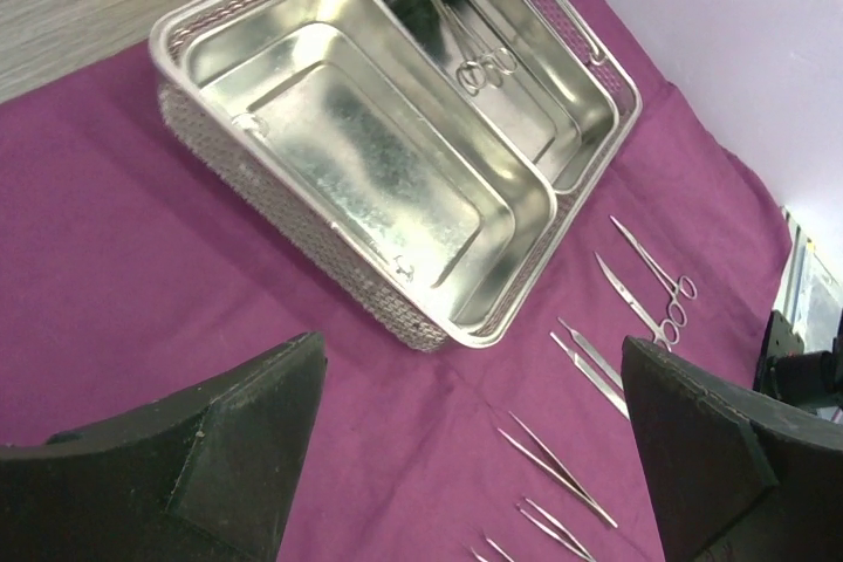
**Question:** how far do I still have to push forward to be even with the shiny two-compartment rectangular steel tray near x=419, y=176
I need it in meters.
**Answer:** roughly 0.232m

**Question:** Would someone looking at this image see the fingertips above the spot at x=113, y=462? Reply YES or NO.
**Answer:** YES

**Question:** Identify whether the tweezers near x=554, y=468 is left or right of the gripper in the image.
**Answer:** right

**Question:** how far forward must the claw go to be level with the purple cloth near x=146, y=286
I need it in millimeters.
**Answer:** roughly 92mm

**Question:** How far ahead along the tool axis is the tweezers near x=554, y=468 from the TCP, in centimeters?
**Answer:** roughly 5.8cm

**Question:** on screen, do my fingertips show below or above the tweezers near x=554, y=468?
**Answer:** above

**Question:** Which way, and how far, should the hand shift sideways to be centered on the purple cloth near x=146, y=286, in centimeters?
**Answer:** left 17.9cm

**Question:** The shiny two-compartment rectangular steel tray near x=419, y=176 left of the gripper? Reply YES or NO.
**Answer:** YES

